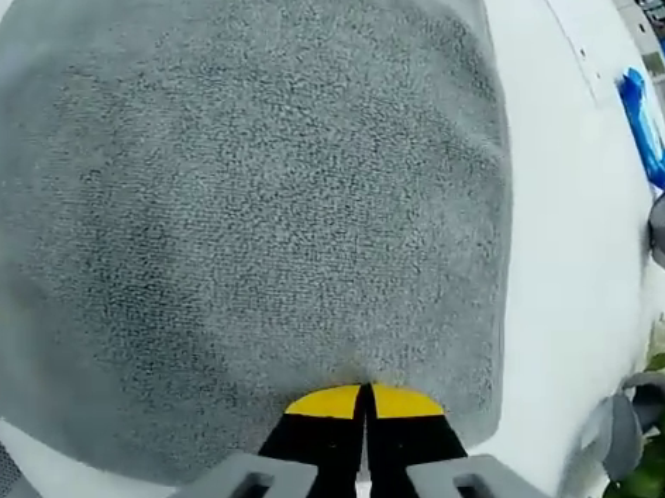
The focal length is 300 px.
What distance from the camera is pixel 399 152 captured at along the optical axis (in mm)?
119

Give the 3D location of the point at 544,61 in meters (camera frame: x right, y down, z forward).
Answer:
(0.162, -0.150, 0.153)

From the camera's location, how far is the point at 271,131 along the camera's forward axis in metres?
0.106

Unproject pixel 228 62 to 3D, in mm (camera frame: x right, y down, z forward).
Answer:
(-44, -77, 100)

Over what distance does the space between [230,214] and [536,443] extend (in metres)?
0.272

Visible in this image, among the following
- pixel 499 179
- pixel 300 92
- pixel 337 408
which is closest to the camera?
pixel 337 408

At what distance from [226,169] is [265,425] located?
0.330 ft

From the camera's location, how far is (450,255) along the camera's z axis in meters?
0.126

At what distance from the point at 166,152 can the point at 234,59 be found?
0.047 m

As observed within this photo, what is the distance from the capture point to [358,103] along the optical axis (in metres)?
0.113

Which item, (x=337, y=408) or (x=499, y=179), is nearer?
(x=337, y=408)

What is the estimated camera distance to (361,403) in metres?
0.098

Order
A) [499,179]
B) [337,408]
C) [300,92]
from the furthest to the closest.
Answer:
1. [499,179]
2. [300,92]
3. [337,408]

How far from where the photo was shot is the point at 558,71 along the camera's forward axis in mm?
159

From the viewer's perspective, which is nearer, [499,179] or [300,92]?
[300,92]

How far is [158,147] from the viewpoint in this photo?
0.096 m

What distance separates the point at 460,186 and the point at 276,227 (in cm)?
8.4

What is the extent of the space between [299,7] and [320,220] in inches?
4.00

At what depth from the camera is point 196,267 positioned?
3.97 inches

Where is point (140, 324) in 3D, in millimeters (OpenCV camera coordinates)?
(-74, 28, 94)

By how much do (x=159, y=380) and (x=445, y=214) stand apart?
0.460 feet

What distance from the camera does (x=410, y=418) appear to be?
0.259ft

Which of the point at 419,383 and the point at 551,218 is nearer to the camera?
the point at 419,383
